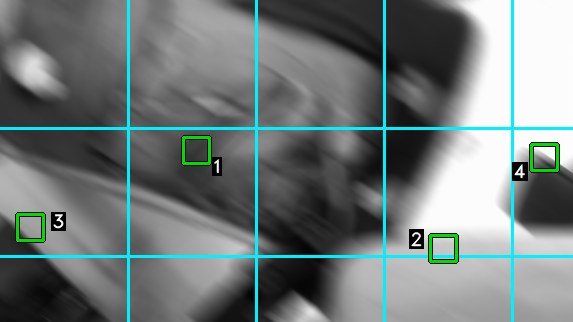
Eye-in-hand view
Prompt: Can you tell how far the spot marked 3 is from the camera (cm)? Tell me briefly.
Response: It's roughly 36.2 centimetres from the lens.

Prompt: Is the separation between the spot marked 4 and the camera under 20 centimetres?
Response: Yes

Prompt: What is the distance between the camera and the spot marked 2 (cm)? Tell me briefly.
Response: I'd estimate 7.4 centimetres.

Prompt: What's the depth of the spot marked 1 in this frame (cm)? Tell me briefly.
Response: It's about 29.1 centimetres away.

